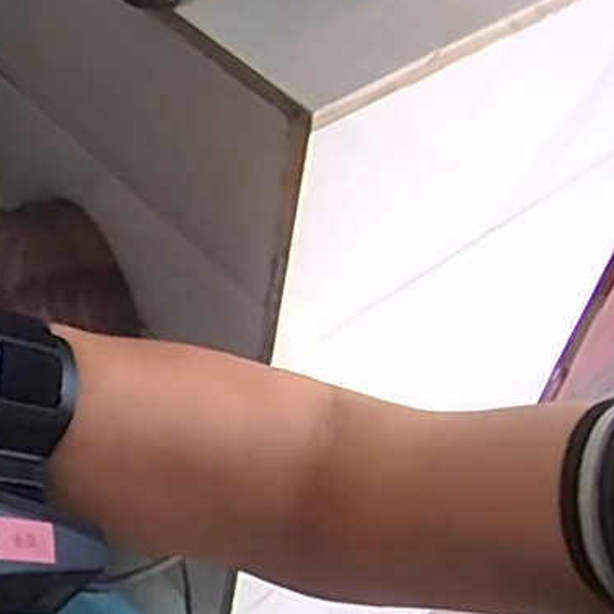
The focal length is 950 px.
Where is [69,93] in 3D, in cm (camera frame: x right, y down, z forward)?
(-12.3, -11.0, 47.8)

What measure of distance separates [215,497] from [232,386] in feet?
0.130

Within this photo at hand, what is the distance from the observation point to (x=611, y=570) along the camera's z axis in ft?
0.954

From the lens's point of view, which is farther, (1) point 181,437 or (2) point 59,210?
(2) point 59,210

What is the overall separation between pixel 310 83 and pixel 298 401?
0.423ft

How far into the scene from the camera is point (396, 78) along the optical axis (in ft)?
1.173

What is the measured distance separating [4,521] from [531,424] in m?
0.181

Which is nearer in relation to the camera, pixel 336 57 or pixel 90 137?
pixel 336 57

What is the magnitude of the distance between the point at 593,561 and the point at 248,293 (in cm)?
19.0

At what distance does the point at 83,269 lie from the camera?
20.05 inches

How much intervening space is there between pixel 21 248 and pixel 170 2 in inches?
7.35

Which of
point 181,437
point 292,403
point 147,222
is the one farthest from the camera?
point 147,222

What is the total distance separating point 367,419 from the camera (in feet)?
1.194

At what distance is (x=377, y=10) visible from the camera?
393 mm

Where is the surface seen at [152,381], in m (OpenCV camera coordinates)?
(-0.053, 0.026, 0.325)

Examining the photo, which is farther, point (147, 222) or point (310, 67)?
point (147, 222)

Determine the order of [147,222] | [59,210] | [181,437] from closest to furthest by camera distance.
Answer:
[181,437] < [147,222] < [59,210]

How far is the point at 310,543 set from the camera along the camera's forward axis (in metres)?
0.357

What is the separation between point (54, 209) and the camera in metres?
0.523

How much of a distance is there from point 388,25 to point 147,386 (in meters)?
0.182

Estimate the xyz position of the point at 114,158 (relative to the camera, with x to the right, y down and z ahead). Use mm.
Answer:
(-98, -75, 472)

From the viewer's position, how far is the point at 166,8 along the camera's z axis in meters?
0.366

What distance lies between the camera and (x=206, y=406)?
1.093 feet
